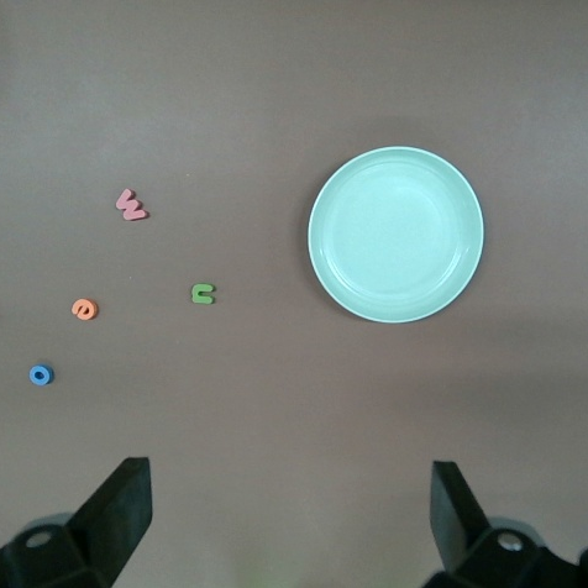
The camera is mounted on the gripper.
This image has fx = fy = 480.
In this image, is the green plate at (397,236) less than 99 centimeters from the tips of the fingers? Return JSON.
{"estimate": true}
